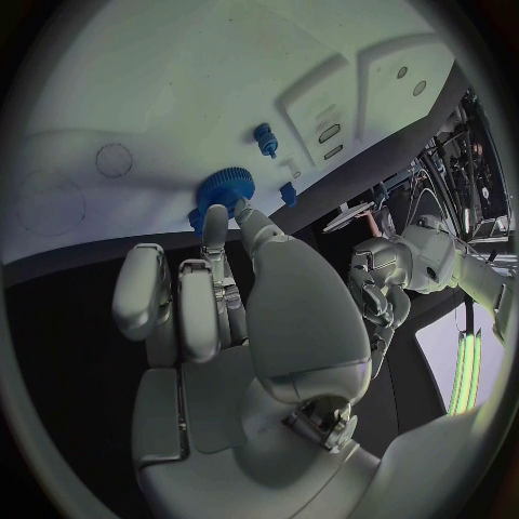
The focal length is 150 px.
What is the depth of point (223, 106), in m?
0.065
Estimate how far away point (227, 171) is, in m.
0.116
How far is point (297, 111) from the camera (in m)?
0.077
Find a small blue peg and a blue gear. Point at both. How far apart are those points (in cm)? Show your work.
Small blue peg: at (264, 134), depth ≈ 8.9 cm
Blue gear: at (225, 194), depth ≈ 12.5 cm
Gap in the image plane ≈ 4.1 cm
Depth gap = 12.5 − 8.9 = 3.6 cm
Straight-line distance = √(gap in the image plane² + depth gap²) = √(4.1² + 3.6²) = 5.5 cm
